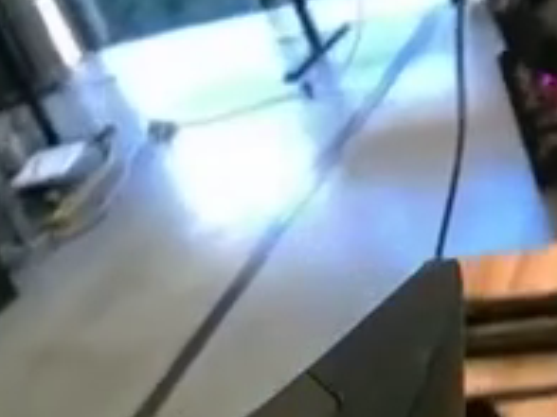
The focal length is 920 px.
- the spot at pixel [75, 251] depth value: 151.6 inches
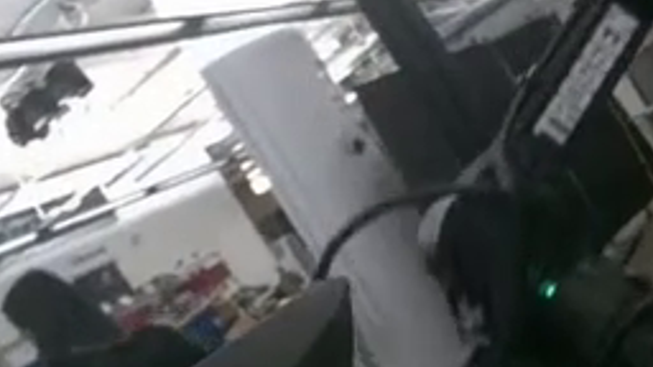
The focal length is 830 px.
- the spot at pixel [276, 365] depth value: 3.2 inches
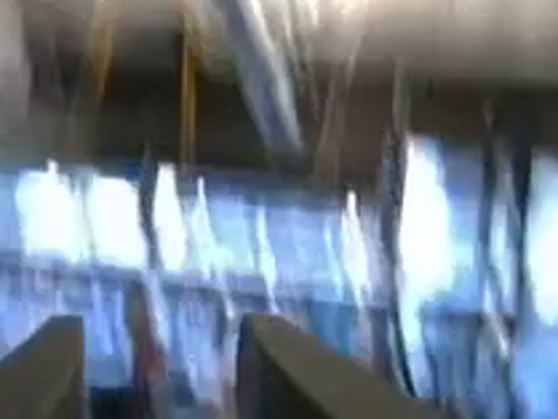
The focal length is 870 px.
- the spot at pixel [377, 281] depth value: 189.8 inches
